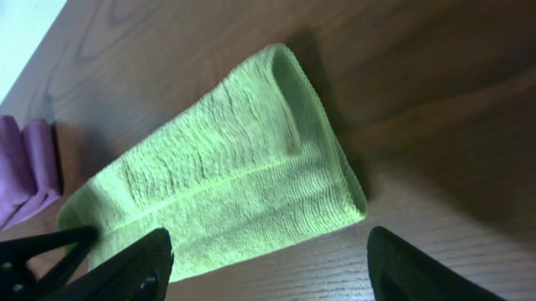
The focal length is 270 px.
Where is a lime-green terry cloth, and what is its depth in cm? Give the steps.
Location: (239, 179)
Endpoints: (166, 124), (245, 259)
Span in pixels = √((245 - 166)² + (259 - 124)²) = 156 px
Real span ≈ 10.8 cm
Depth = focal length × real span / span in pixels = 270 × 10.8 / 156 = 18.7 cm
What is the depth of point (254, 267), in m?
0.180
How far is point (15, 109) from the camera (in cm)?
49.7
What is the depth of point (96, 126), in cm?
31.3
